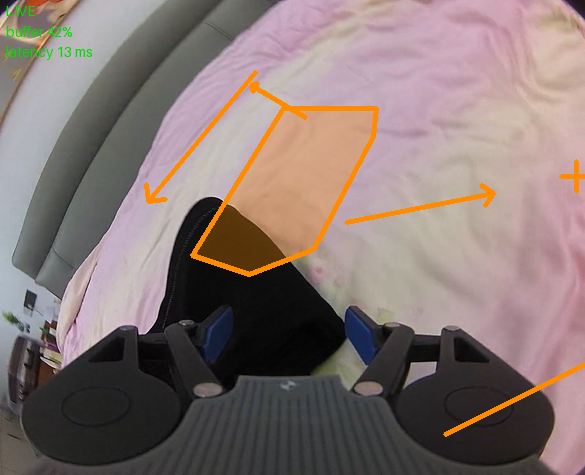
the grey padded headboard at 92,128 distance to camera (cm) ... 86.1
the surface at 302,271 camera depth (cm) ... 23.4
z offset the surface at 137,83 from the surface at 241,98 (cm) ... 27.8
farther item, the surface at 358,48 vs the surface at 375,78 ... surface at 358,48
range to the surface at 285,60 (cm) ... 53.5
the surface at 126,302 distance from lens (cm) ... 50.5
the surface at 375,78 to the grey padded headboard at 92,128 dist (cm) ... 115.6
